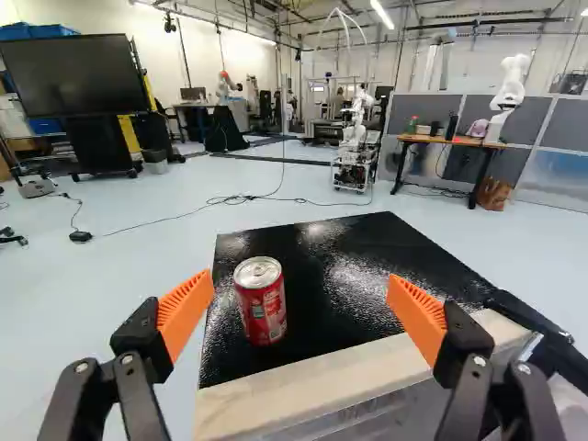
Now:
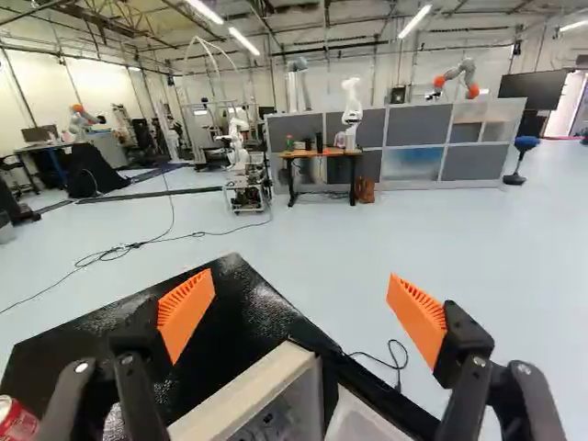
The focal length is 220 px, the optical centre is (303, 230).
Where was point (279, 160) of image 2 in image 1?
[394, 143]
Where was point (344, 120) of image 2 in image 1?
[496, 104]
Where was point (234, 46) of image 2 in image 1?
[368, 19]
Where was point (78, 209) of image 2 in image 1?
[211, 159]
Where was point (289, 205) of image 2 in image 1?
[392, 193]
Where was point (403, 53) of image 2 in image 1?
[582, 35]
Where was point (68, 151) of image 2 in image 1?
[210, 111]
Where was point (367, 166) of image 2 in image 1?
[505, 166]
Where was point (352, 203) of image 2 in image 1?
[471, 206]
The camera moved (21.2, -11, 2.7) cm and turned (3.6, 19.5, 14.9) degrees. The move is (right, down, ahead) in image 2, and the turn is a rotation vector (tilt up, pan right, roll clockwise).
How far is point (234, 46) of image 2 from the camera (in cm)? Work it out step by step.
Match in image 1: (368, 19)
Lens distortion: small
With the camera's turn undone = (368, 19) rotated by (-3.6, -19.5, -14.9) degrees = (240, 44)
Parallax in x = 240 - 234 = 6 px, too small to triangulate
Depth by eye ≈ 688.1 cm
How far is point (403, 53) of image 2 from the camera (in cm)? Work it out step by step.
Match in image 1: (582, 35)
Lens distortion: too large to triangulate
Depth by eye ≈ 674.5 cm
